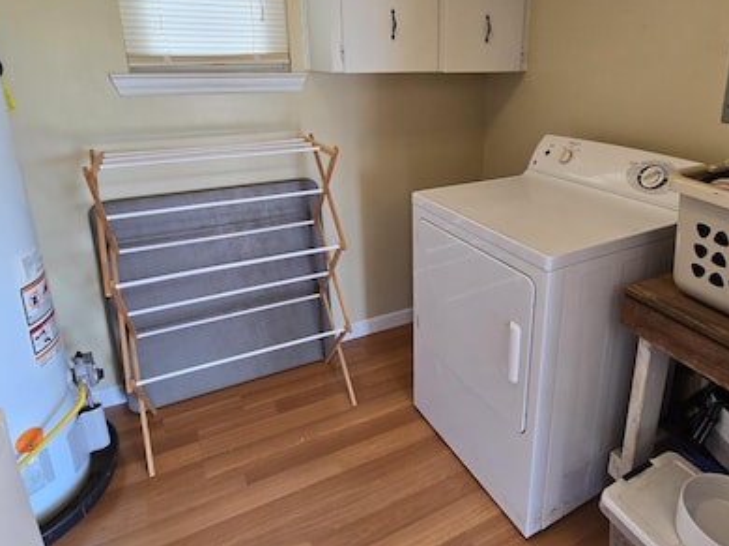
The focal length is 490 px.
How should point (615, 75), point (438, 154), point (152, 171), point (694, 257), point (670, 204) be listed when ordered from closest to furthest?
point (694, 257) → point (670, 204) → point (615, 75) → point (152, 171) → point (438, 154)

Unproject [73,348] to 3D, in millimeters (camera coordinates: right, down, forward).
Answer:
(-1133, 280, 2210)

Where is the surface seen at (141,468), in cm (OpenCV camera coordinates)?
(-78, 69, 202)

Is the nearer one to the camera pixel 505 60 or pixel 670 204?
pixel 670 204

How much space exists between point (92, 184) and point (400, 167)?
1.31m

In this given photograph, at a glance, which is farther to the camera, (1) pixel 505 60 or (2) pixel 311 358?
(2) pixel 311 358

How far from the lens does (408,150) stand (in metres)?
2.43

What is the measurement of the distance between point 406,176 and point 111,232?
1.30 meters

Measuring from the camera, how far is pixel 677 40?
1469 mm

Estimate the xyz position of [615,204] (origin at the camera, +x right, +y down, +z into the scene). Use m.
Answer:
(0.85, -0.23, 1.54)

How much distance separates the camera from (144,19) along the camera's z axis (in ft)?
6.12

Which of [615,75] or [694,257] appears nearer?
[694,257]

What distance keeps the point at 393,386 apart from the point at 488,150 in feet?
4.32

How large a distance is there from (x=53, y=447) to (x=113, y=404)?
0.61m

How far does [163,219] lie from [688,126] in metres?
2.02

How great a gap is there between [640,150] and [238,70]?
160cm

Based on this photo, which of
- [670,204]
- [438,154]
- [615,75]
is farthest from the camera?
[438,154]

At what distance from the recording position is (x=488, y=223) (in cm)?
143

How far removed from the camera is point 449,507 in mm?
1722

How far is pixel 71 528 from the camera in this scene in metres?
1.82

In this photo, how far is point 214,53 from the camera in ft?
6.52

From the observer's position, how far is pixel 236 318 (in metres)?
2.32

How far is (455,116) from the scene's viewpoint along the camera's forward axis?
246 cm
